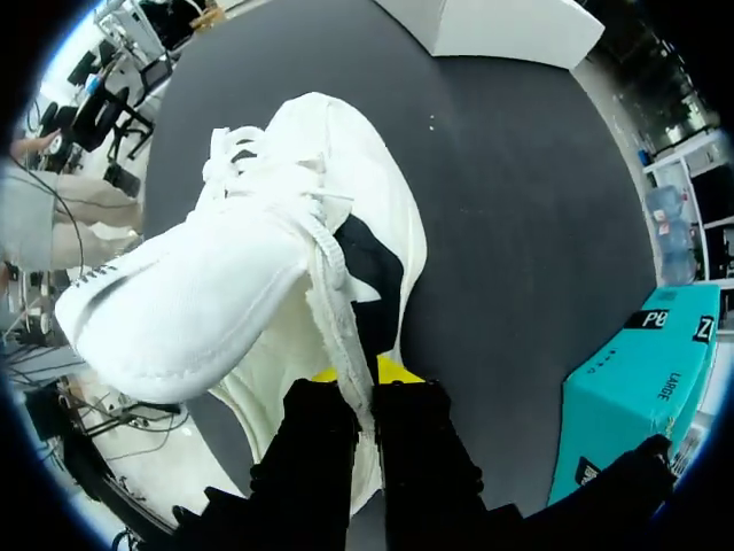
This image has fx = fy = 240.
| point (379, 62) depth estimate | 20.4 cm |
| point (219, 451) range from camera | 18.6 cm |
| distance from point (379, 62) to point (428, 110) | 9.4 cm |
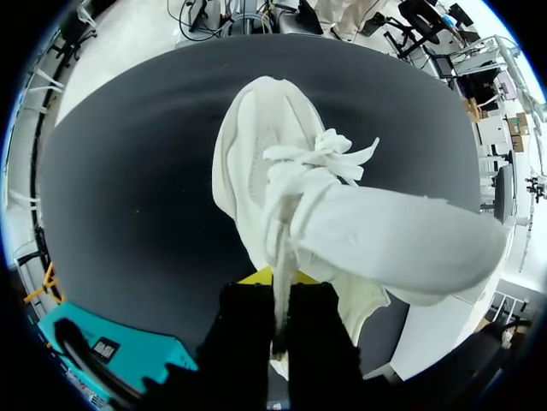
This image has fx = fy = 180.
| point (410, 187) depth estimate | 21.5 cm |
| point (429, 155) range from camera | 22.3 cm |
| distance from point (254, 68) to point (140, 167) | 17.9 cm |
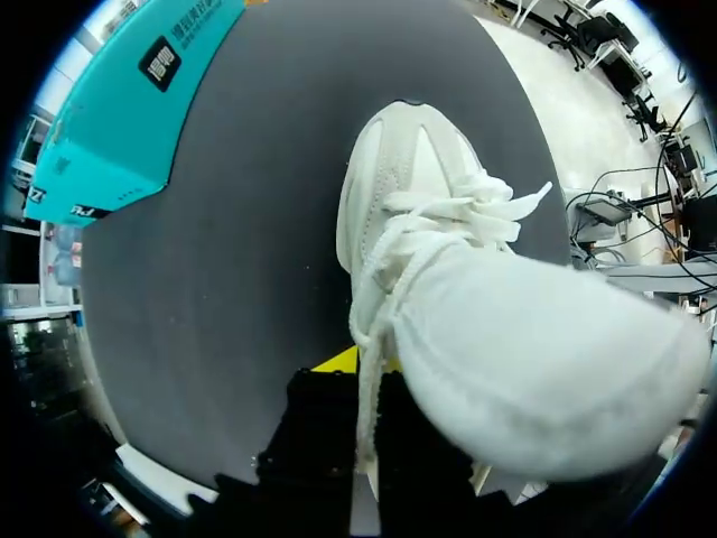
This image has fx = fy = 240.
| point (277, 133) depth estimate | 17.5 cm |
| point (545, 137) range from camera | 18.4 cm |
| distance from point (276, 311) to point (222, 352) | 6.9 cm |
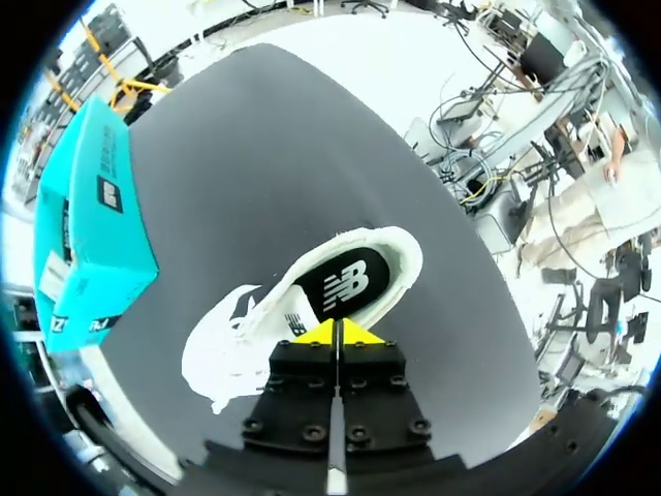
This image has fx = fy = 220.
| the black insole at (347, 284) depth estimate | 20.9 cm |
| point (366, 269) range from camera | 20.4 cm |
| distance from point (366, 269) to the black insole at (347, 284) | 2.4 cm |
